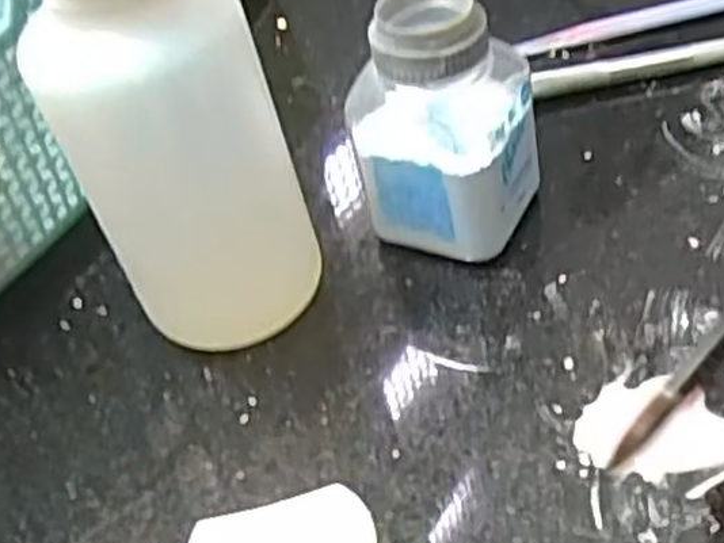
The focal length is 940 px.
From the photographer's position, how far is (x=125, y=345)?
0.873ft

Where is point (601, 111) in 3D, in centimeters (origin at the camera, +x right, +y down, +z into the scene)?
(7.9, -5.3, 30.1)

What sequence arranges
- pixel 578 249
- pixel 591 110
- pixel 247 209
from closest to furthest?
pixel 247 209
pixel 578 249
pixel 591 110

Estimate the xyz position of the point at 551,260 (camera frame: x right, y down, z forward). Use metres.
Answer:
(0.053, -0.003, 0.256)

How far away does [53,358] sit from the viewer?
0.27m

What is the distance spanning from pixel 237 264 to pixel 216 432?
0.04m

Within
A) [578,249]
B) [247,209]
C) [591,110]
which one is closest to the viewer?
[247,209]

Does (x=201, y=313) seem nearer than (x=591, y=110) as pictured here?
Yes

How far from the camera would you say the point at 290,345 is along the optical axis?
0.833 ft

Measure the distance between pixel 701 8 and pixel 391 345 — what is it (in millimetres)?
182

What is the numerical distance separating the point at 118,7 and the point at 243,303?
0.08 meters

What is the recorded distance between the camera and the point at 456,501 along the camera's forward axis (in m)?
0.21

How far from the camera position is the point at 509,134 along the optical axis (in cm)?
24.2

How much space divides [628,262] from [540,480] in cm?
7.0

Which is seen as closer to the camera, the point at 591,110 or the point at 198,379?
the point at 198,379

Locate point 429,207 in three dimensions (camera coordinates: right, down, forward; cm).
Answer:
(1.8, -1.7, 25.0)

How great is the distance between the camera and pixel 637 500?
0.20m

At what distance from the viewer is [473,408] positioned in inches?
8.98

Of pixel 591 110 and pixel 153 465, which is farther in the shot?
pixel 591 110

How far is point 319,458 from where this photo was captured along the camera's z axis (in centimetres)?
22.8

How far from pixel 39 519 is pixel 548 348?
0.12 m

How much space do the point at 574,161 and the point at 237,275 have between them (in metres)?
0.11

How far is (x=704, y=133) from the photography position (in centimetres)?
28.1
